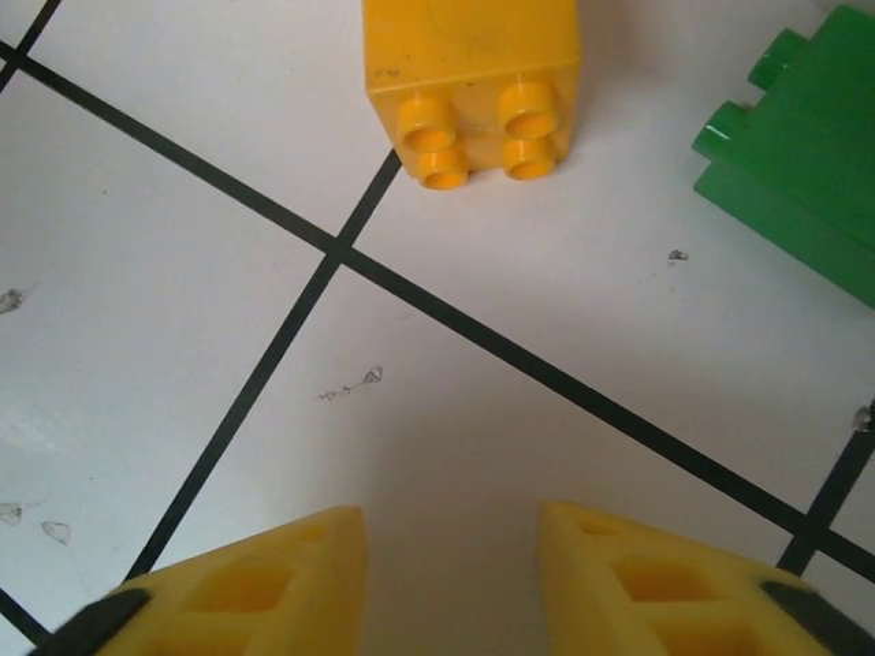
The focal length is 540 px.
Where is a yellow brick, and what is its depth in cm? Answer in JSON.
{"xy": [470, 82], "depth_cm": 7.9}
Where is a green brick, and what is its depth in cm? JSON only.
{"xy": [808, 164], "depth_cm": 8.4}
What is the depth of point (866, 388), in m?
0.092
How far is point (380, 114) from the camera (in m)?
0.086
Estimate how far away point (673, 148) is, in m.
0.103
